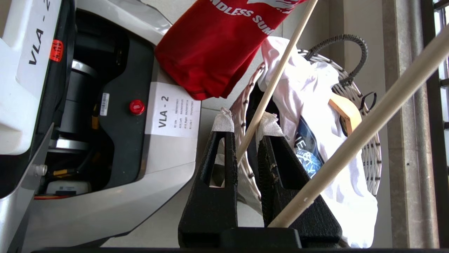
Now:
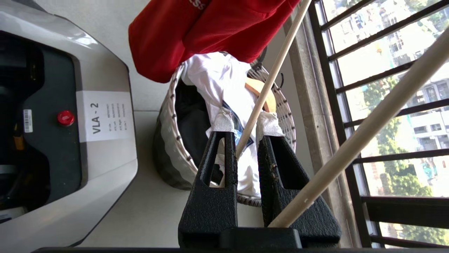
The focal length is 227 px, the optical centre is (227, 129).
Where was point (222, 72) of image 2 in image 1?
[305, 83]
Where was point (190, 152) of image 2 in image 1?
[252, 168]
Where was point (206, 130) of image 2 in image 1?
hidden
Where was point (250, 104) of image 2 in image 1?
[330, 125]
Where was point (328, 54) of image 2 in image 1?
[441, 77]
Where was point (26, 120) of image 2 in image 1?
[103, 103]
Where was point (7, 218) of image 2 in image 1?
[73, 191]
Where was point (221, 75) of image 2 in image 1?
[303, 86]
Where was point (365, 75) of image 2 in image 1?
out of view
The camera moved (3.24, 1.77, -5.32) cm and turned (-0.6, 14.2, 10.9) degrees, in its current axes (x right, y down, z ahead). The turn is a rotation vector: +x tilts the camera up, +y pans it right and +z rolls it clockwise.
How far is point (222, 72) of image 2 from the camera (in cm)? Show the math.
In image 1: (305, 83)
Lens distortion: small
Without the rotation = (305, 83) rotated by (0.6, -14.2, -10.9) degrees = (237, 75)
Disparity in x = 237 - 222 = 15 px
Pixels from centre = 237 - 227 = 10 px
Depth = (focal length * move right - pixels from centre * move ahead) / disparity = (227 * 3.24 - 10 * (-5.32)) / 15 = (735.48 - (-53.2)) / 15 = 788.68 / 15 = 52.6 cm
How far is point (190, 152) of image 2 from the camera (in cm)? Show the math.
In image 1: (252, 168)
Lens distortion: small
Without the rotation = (252, 168) rotated by (0.6, -14.2, -10.9) degrees = (203, 165)
Disparity in x = 203 - 190 = 13 px
Pixels from centre = 203 - 227 = -24 px
Depth = (focal length * move right - pixels from centre * move ahead) / disparity = (227 * 3.24 - (-24) * (-5.32)) / 13 = (735.48 - 127.68) / 13 = 607.8 / 13 = 46.8 cm
